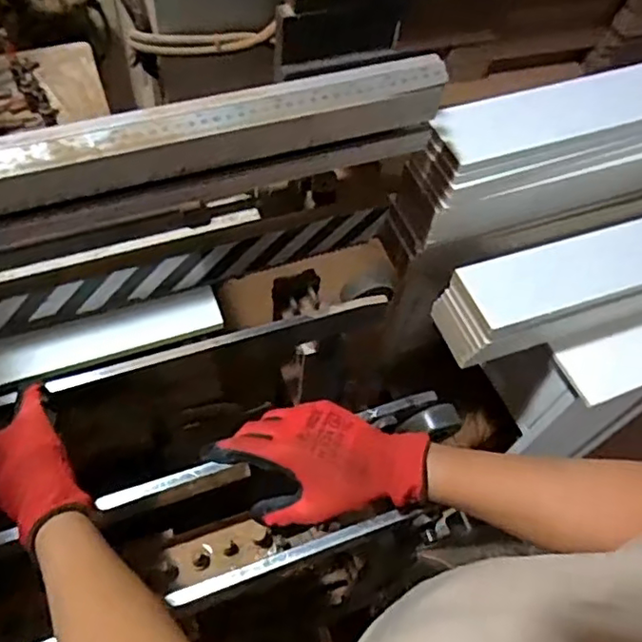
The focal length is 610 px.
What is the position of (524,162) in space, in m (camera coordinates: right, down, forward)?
(0.208, -0.163, 0.630)

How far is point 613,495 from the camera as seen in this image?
1.478 feet

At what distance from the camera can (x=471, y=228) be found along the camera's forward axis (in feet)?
2.233

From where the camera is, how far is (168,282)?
1.993 feet

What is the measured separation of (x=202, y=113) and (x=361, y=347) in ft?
2.630

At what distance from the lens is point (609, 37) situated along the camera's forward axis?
1750 mm

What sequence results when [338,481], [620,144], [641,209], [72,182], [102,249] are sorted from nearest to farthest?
[72,182] < [338,481] < [102,249] < [620,144] < [641,209]

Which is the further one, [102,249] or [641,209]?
[641,209]

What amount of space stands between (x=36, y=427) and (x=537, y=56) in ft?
5.679

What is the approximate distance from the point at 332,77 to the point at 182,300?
26.5 centimetres

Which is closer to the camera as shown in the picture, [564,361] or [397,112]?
[397,112]

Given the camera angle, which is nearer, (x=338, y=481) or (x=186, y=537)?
(x=338, y=481)

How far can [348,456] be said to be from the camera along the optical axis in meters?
0.524

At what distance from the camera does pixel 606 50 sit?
1799 mm

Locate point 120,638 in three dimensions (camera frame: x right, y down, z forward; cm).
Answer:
(-11.9, 18.8, 35.6)

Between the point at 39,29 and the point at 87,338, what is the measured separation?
121.1 cm

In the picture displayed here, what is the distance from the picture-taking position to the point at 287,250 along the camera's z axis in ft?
2.103

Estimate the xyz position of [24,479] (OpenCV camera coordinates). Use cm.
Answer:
(-23.5, 12.6, 47.3)

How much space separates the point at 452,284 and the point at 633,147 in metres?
0.255

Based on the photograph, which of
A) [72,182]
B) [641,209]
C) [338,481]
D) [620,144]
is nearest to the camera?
[72,182]

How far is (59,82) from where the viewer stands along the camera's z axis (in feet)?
3.085

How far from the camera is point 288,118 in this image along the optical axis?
18.87 inches

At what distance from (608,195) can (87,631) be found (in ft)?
2.362
